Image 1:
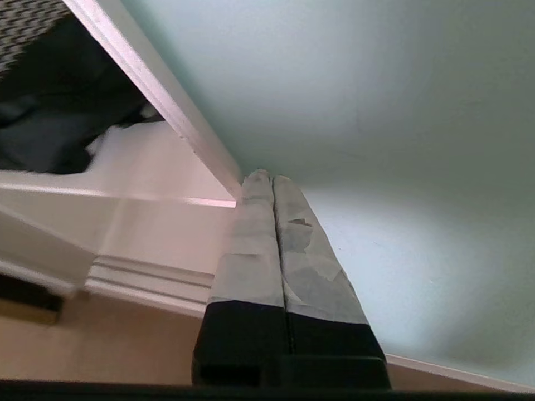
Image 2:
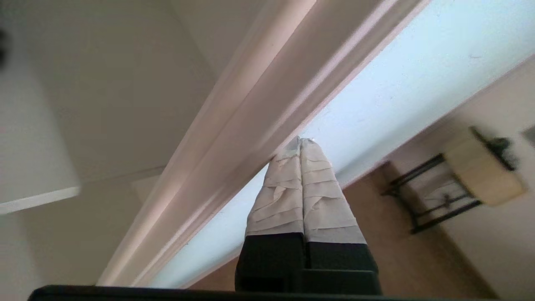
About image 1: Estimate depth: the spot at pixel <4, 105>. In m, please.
About 0.463 meters.
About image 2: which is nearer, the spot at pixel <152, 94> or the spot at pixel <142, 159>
The closer one is the spot at pixel <142, 159>.
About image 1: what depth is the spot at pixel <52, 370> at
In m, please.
About 0.990 meters.
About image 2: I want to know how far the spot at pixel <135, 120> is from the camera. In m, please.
Depth: 0.323 meters.
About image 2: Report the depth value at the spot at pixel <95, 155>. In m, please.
0.269 meters, roughly.
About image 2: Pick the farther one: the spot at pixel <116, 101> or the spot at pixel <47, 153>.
The spot at pixel <116, 101> sits farther back.
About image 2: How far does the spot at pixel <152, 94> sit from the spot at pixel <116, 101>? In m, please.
I get 0.052 meters.
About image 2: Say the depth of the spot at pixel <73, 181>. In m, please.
About 0.243 meters from the camera.
